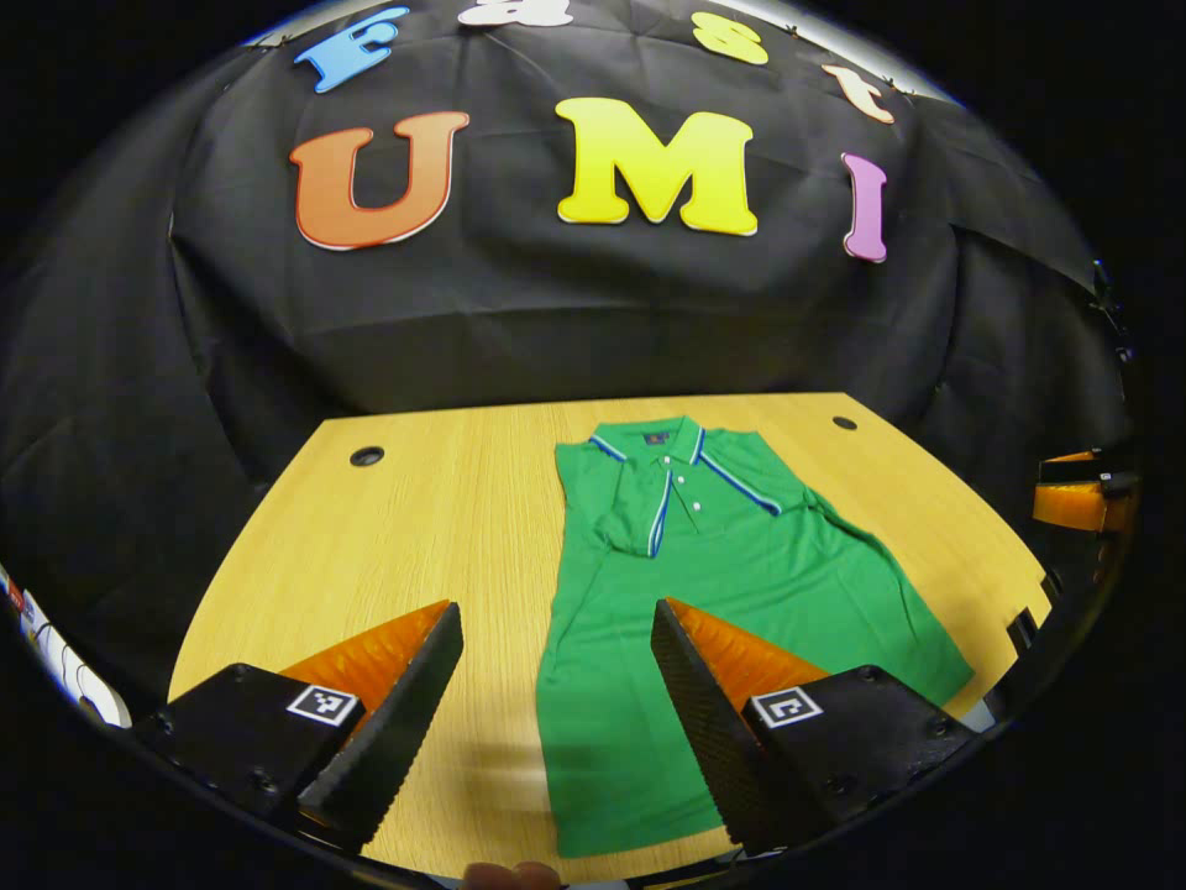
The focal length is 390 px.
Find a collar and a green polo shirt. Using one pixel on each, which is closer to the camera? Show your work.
Collar: pixel (617, 436), depth ≈ 53.2 cm
Green polo shirt: pixel (699, 527), depth ≈ 37.0 cm
Comparison: 37.0 < 53.2
Closer to the camera: green polo shirt
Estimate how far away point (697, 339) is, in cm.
63.4
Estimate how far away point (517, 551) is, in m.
0.352
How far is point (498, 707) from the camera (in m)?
0.214
